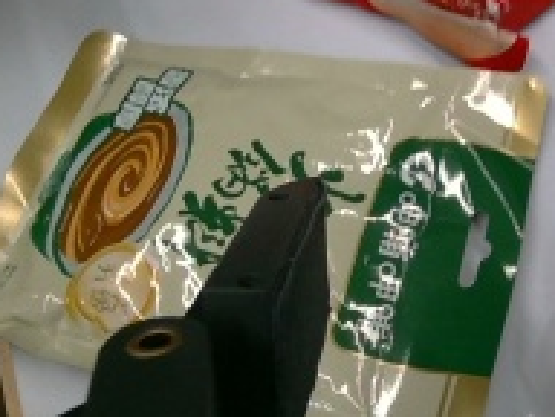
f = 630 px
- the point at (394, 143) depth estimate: 20.8cm
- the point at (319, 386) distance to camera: 18.2cm
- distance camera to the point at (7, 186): 24.9cm
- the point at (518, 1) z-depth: 20.2cm
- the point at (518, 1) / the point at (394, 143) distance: 6.6cm
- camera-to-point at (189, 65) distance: 25.5cm
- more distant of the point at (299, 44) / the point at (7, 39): the point at (7, 39)
